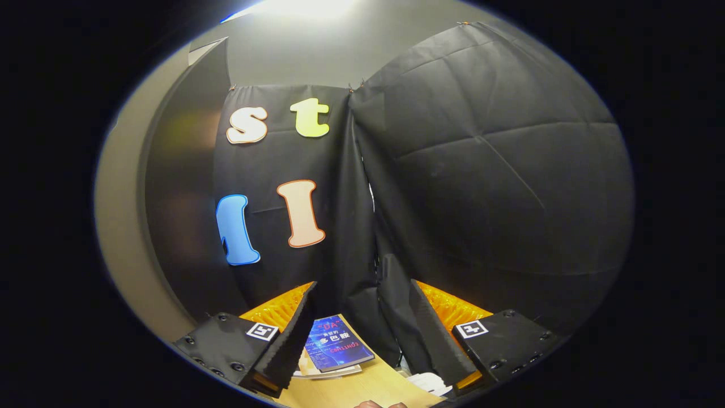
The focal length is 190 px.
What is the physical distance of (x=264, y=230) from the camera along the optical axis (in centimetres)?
64.6

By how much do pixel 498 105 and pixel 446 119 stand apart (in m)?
0.168

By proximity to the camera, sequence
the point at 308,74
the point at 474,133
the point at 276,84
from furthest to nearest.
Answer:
the point at 308,74 → the point at 276,84 → the point at 474,133

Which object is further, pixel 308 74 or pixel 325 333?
pixel 308 74

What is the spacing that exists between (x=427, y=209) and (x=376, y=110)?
0.516m

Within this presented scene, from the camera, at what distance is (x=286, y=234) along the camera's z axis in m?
0.697

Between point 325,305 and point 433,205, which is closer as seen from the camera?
point 433,205

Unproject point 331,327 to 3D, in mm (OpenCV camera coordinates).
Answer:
(-113, 468, 498)

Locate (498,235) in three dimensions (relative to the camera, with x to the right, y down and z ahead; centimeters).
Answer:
(32.5, 7.5, 34.8)

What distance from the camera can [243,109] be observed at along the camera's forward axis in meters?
0.578

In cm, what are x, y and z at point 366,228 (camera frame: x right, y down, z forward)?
(0.9, 10.1, 80.8)

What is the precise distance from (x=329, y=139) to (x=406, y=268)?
0.757 metres

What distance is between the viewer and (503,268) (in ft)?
1.106

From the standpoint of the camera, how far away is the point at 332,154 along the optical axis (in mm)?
822

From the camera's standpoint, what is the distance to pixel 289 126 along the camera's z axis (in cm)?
72.2

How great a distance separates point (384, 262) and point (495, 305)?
517 mm

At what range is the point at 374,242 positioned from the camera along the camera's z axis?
821 mm

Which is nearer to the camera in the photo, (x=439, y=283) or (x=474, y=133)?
(x=474, y=133)

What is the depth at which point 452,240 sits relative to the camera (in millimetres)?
485

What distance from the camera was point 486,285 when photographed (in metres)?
0.383

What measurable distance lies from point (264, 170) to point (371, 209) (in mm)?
503

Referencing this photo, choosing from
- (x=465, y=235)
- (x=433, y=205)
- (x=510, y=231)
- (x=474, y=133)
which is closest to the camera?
(x=510, y=231)

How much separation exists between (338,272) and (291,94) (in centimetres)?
106.8
